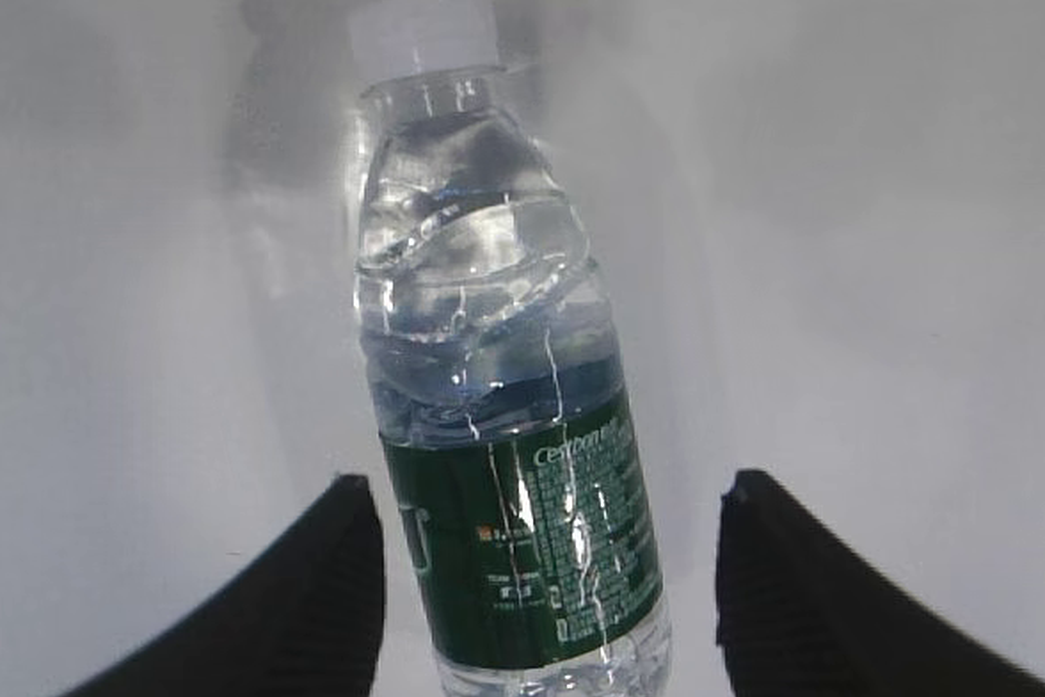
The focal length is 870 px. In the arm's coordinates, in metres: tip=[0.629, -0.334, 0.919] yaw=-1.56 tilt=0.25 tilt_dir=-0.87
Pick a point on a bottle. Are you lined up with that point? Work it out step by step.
Bottle: pixel (509, 473)
Spot straight below the gripper: (480, 353)
Offset right in the picture ≈ 0.005 m
Offset up in the picture ≈ -0.025 m
Picture right, in the arm's axes = (cos(yaw), sin(yaw)) = (cos(-1.56), sin(-1.56)) = (0.011, -1.000)
Picture up, in the arm's axes = (-sin(yaw), cos(yaw)) = (1.000, 0.011)
Move = offset right * picture right + offset up * picture up = 0.005 * (0.011, -1.000) + (-0.025) * (1.000, 0.011) = (-0.025, -0.005) m
Goal = tip + move = (0.629, -0.334) + (-0.025, -0.005) = (0.604, -0.339) m
Distance to move = sqrt((-0.025)^2 + (-0.005)^2) = 0.025 m
Lined up (within 0.02 m)? 0.025 >= 0.02, so no
